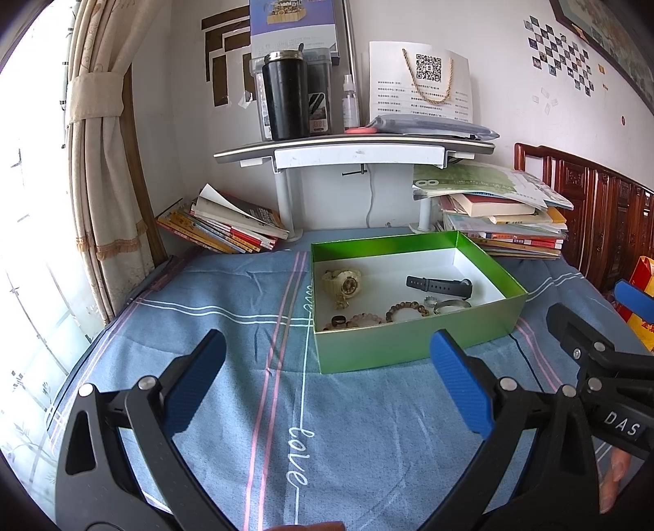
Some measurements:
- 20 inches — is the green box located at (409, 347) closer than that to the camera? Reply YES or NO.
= YES
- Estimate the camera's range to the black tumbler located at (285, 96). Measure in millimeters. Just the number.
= 334
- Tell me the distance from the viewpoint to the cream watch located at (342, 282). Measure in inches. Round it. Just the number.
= 15
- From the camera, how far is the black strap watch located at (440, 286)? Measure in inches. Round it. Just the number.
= 14
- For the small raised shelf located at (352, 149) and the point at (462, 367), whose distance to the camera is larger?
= small raised shelf located at (352, 149)
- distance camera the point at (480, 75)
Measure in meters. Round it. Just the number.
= 0.45
